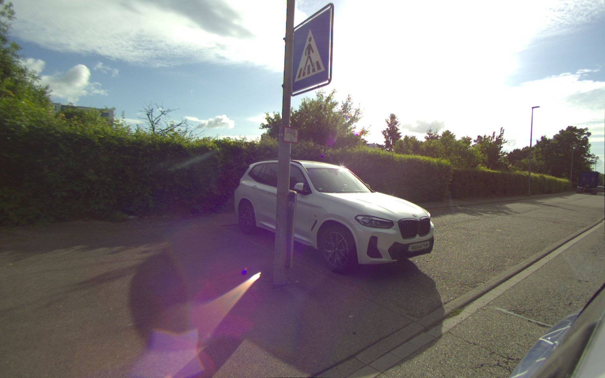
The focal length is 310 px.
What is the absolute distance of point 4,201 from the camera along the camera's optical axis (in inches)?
244

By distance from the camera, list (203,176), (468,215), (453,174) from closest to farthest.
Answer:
(203,176), (468,215), (453,174)

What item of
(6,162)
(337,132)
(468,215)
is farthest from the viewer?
(337,132)

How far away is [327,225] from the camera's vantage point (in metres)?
5.17

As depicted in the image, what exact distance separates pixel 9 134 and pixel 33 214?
5.20 feet

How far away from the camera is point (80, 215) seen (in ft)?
23.2

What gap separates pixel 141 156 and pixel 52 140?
5.92ft

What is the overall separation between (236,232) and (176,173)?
266cm

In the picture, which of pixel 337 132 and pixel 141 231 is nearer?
pixel 141 231

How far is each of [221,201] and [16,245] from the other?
4.93 meters

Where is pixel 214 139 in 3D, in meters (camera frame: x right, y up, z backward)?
(-2.79, 1.47, -10.34)

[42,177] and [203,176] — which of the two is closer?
[42,177]

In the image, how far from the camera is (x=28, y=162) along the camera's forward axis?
258 inches

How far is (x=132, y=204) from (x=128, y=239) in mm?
2218

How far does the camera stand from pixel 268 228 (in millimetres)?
6416

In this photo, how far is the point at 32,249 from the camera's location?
192 inches

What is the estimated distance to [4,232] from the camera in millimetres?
5663

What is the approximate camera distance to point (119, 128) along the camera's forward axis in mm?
9084

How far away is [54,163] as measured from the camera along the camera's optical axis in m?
6.78

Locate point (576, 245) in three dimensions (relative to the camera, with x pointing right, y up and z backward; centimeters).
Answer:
(674, -141, -758)

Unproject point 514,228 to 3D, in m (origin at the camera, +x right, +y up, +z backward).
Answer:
(6.72, -1.30, -9.73)

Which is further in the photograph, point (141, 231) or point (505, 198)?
point (505, 198)

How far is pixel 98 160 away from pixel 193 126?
44.1 ft
